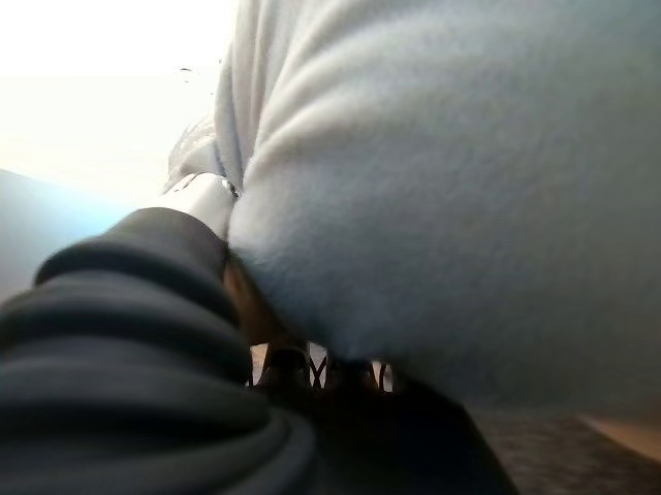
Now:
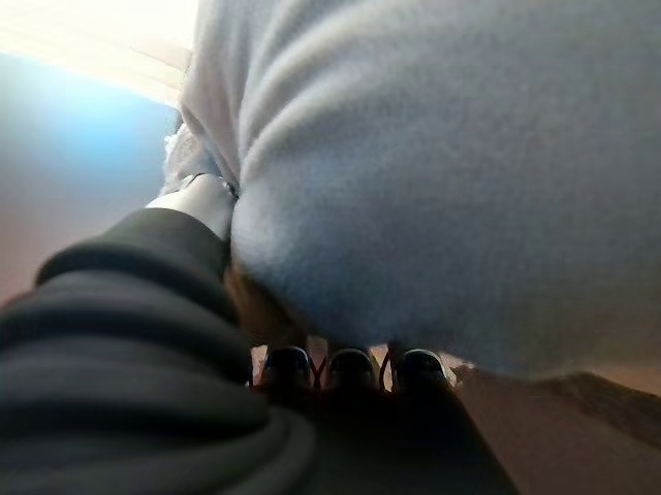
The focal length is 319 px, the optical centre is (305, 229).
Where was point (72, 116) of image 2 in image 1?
[91, 222]
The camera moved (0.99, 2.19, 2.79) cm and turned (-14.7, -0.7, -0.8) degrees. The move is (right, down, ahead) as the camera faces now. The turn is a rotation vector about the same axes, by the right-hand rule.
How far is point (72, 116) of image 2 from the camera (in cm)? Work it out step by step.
Match in image 1: (91, 222)
Lens distortion: too large to triangulate
Estimated depth ≈ 61.2 cm
